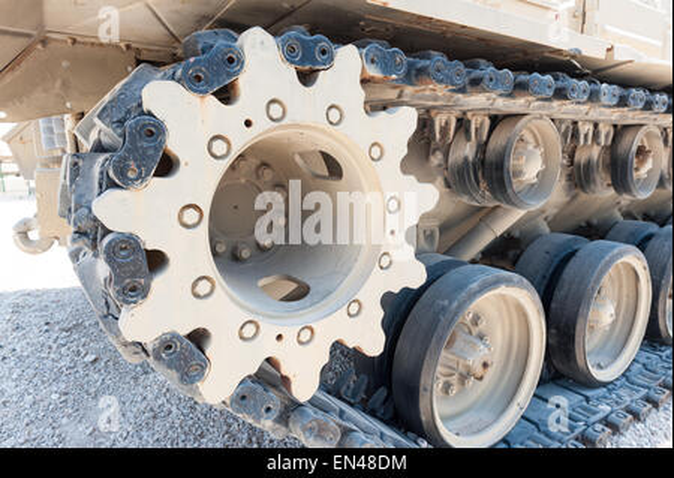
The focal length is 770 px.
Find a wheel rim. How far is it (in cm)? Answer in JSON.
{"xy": [490, 369], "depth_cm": 274.5}
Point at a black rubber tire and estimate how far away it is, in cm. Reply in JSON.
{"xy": [435, 339], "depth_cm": 236.9}
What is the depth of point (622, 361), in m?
3.27
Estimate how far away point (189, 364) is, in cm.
179.9
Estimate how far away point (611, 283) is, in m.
3.32
